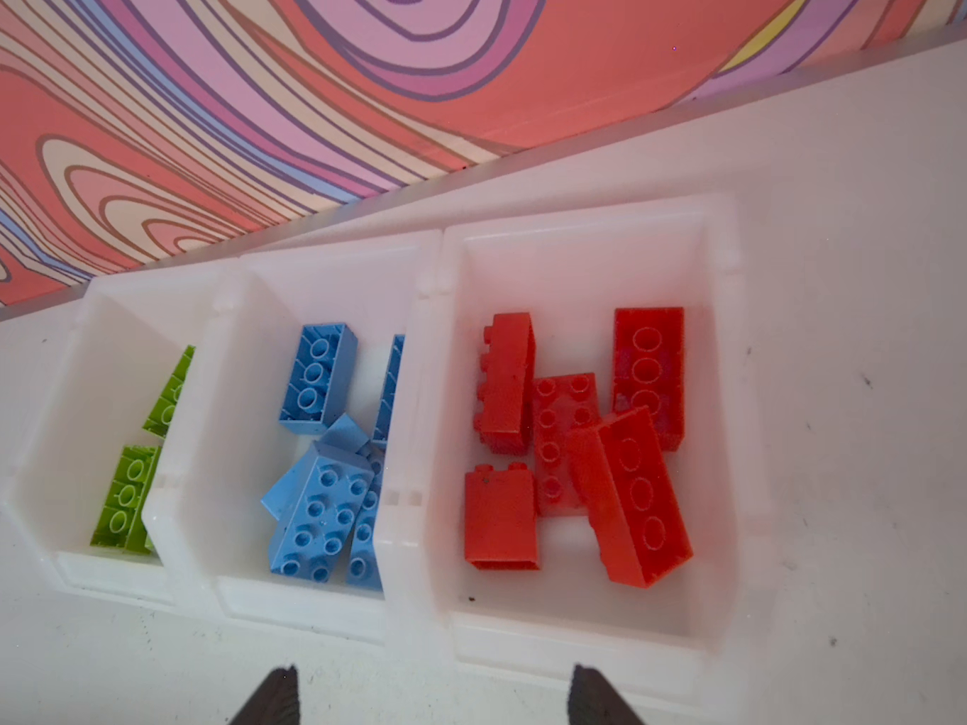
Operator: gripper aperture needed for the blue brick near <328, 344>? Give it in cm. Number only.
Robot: 3.7
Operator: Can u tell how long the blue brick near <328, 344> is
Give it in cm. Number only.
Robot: 6.8
